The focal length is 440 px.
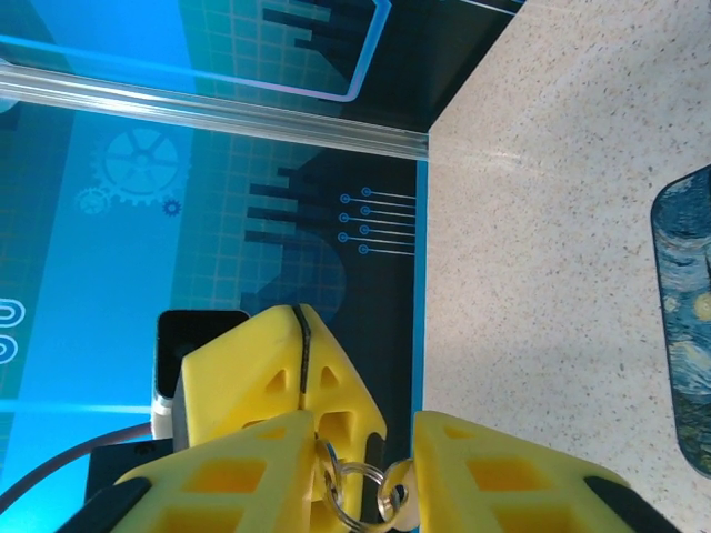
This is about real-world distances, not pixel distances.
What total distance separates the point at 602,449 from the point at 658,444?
0.050m

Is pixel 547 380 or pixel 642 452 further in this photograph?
pixel 547 380

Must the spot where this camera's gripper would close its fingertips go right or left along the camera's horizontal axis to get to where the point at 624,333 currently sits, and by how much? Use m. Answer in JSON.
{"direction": "right", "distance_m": 0.192}

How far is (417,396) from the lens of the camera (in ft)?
2.392

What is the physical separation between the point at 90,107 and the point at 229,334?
793mm

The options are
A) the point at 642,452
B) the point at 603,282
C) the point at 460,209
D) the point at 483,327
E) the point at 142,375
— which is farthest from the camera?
the point at 142,375

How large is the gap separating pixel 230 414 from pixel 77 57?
2.572 feet

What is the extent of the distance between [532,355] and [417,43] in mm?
445

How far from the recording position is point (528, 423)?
0.410 meters

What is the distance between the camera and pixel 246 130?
771 mm

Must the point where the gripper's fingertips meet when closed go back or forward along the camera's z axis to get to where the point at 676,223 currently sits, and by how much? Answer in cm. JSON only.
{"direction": "forward", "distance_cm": 10.3}

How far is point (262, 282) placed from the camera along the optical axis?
2.421ft

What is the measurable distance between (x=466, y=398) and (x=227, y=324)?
0.413m

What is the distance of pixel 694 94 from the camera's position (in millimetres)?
276

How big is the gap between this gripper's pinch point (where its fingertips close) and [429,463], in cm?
2.0

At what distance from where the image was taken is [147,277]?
0.703m

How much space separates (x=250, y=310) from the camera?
72.6cm

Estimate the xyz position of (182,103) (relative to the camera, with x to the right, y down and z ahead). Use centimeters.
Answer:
(-30.0, -28.8, 74.4)

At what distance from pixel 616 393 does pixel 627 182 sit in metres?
0.156

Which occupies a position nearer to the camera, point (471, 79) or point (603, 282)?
point (603, 282)

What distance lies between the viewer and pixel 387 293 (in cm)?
78.1

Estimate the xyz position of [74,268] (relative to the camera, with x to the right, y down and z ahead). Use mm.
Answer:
(-448, -4, 684)

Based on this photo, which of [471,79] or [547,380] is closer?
[547,380]

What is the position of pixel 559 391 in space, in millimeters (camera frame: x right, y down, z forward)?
(174, 104, 371)

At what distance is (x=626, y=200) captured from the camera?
0.321 metres

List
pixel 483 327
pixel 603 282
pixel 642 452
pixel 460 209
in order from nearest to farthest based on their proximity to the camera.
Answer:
pixel 642 452
pixel 603 282
pixel 483 327
pixel 460 209

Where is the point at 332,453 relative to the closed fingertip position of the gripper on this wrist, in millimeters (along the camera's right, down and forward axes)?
(-7, 9, 11)
